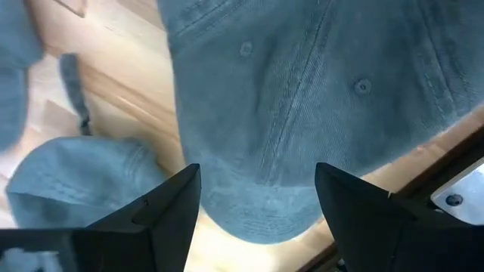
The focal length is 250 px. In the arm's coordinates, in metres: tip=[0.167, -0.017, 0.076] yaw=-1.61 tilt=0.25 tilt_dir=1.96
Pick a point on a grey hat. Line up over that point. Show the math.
Grey hat: pixel (20, 47)
Spot straight below the gripper: (272, 143)
Gap right in the picture ≈ -0.196 m
Gap up in the picture ≈ 0.041 m
Picture right, in the arm's axes = (cos(yaw), sin(yaw)) = (cos(-1.61), sin(-1.61)) = (-0.039, -0.999)
Picture up, in the arm's axes = (-sin(yaw), cos(yaw)) = (0.999, -0.039)
Move = gap right × picture right + gap up × picture up = -0.196 × (-0.039, -0.999) + 0.041 × (0.999, -0.039) = (0.049, 0.194) m
Target = tip + move = (0.167, -0.017) + (0.049, 0.194) = (0.216, 0.177) m
Distance to move = √(0.049² + 0.194²) = 0.200 m
Lined up before the move (within 0.02 m)? 0.200 ≥ 0.02, so no
